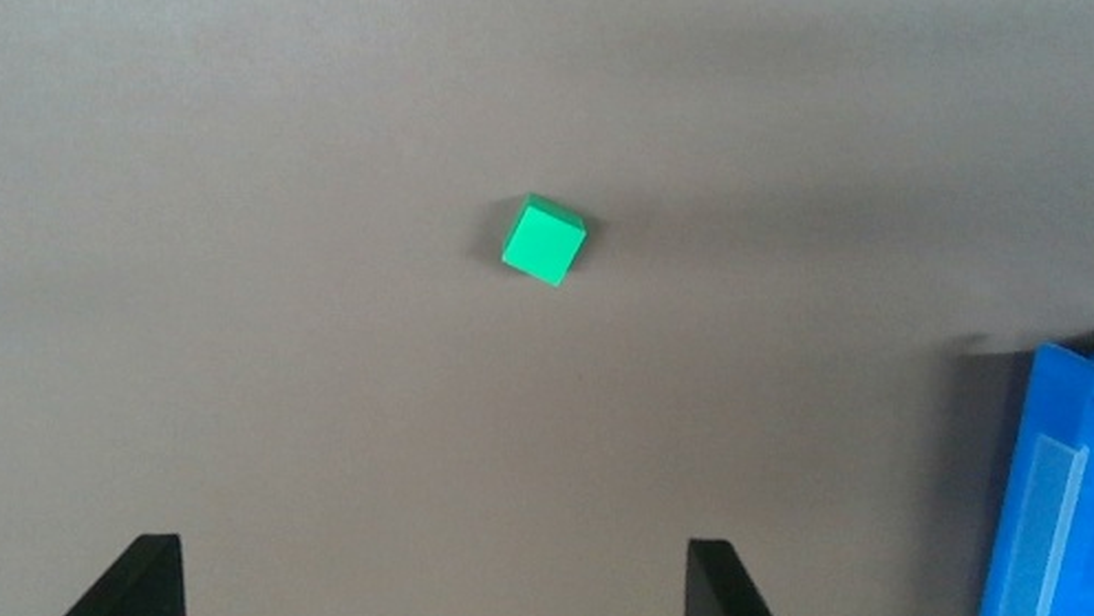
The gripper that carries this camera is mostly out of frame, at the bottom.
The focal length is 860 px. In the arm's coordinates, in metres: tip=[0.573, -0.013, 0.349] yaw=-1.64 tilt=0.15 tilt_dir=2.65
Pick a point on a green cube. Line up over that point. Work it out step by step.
Green cube: pixel (541, 241)
Spot straight below the gripper: (506, 252)
Gap right in the image ≈ 0.020 m
Gap up in the image ≈ 0.006 m
Image right, in the arm's axes = (cos(yaw), sin(yaw)) = (cos(-1.64), sin(-1.64)) = (-0.069, -0.998)
Image up, in the arm's axes = (-sin(yaw), cos(yaw)) = (0.998, -0.069)
Move = gap right × image right + gap up × image up = 0.020 × (-0.069, -0.998) + 0.006 × (0.998, -0.069) = (0.005, -0.020) m
New position = tip + move = (0.573, -0.013) + (0.005, -0.020) = (0.578, -0.033) m
Length of the move = √(0.005² + (-0.020)²) = 0.021 m
Lined up before the move (within 0.02 m)? 0.021 ≥ 0.02, so no
